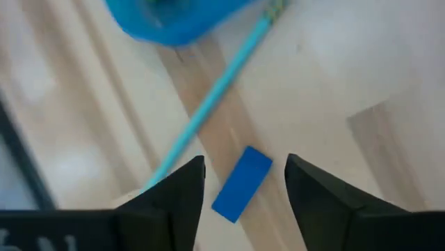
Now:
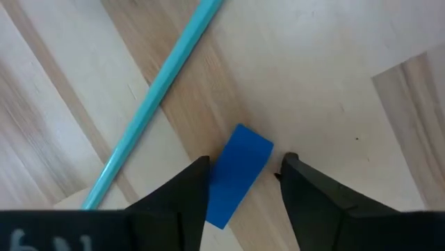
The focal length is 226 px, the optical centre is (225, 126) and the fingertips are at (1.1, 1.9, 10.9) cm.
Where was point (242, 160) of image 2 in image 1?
[252, 172]
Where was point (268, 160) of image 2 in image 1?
[268, 171]
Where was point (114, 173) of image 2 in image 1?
[163, 175]
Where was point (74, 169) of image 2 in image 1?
[132, 174]
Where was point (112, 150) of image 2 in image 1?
[162, 161]
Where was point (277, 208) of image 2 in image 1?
[277, 211]
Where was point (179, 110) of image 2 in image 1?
[209, 136]
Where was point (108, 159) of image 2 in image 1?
[157, 168]
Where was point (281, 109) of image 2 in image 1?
[281, 139]
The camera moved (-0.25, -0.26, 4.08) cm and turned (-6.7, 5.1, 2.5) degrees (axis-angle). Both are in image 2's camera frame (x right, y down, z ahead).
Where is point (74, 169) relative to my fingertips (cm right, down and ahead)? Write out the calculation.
In image 1: (132, 174)
Lens distortion: small
Without the rotation = (132, 174) rotated by (6.7, -5.1, -2.5) degrees = (111, 153)
Shift in x = 111 - 74 = 37 px
Pixels from centre = 111 - 225 = -114 px
Depth = (focal length * move right - pixels from centre * move ahead) / shift = (226 * (-0.25) - (-114) * 4.08) / 37 = (-56.5 - (-465.12)) / 37 = 408.62 / 37 = 11.0 cm
Right of the camera ~ -7.5 cm
Down from the camera ~ 2.1 cm
Offset = (right, down, depth) - fingertips = (-7.5, 2.1, 11.0) - (1.1, 1.9, 10.9) = (-8.6, 0.2, 0.1) cm
Between the fingers? no
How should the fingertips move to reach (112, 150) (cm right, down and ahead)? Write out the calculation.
In image 1: (162, 161)
Lens distortion: small
Without the rotation = (162, 161) rotated by (6.7, -5.1, -2.5) degrees = (142, 138)
Shift in x = 142 - 112 = 30 px
Pixels from centre = 142 - 225 = -83 px
Depth = (focal length * move right - pixels from centre * move ahead) / shift = (226 * (-0.25) - (-83) * 4.08) / 30 = (-56.5 - (-338.64)) / 30 = 282.14 / 30 = 9.4 cm
Right of the camera = (x - centre x) * depth / focal length = (112 - 225) * 9.4 / 226 = -4.7 cm
Down from the camera = (y - centre y) * depth / focal length = (150 - 126) * 9.4 / 226 = 1.0 cm
Offset = (right, down, depth) - fingertips = (-4.7, 1.0, 9.4) - (1.1, 1.9, 10.9) = (-5.8, -0.9, -1.5) cm
Between the fingers? no
